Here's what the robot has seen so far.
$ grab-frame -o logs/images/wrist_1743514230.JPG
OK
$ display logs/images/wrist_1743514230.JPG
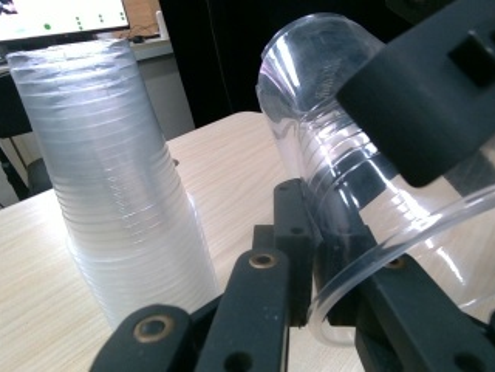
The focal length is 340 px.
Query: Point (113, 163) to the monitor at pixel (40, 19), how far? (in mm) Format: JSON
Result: {"estimate_mm": 1404}
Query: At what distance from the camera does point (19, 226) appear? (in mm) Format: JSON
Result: {"estimate_mm": 411}
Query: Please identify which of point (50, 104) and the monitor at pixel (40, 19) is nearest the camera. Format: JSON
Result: {"estimate": "point (50, 104)"}
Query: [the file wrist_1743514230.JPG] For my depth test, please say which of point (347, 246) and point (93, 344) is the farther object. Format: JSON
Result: {"estimate": "point (93, 344)"}
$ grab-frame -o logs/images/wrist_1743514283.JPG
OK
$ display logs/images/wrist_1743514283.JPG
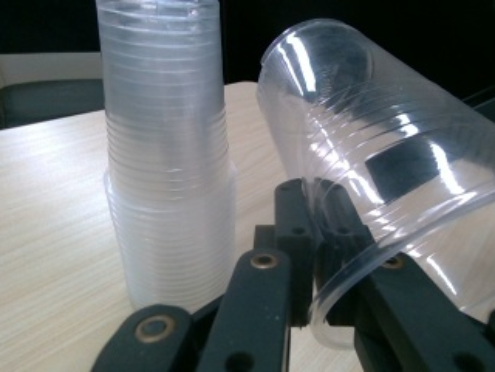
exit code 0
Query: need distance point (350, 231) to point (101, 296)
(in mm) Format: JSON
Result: {"estimate_mm": 209}
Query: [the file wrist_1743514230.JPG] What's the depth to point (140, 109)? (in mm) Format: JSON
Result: {"estimate_mm": 163}
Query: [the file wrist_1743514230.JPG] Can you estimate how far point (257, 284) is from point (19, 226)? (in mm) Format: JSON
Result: {"estimate_mm": 438}
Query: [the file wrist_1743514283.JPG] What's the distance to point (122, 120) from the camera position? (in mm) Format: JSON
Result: {"estimate_mm": 152}
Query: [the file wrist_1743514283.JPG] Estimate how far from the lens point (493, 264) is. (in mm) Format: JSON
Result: {"estimate_mm": 124}
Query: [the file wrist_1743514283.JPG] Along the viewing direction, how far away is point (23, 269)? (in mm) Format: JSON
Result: {"estimate_mm": 253}
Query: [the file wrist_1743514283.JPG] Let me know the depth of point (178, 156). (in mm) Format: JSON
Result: {"estimate_mm": 160}
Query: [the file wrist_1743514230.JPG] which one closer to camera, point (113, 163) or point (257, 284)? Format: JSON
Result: {"estimate": "point (257, 284)"}
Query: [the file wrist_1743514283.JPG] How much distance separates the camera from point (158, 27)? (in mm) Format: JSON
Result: {"estimate_mm": 134}
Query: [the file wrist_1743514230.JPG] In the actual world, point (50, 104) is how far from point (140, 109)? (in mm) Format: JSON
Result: {"estimate_mm": 36}
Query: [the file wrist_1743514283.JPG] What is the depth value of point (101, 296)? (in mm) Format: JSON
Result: {"estimate_mm": 234}
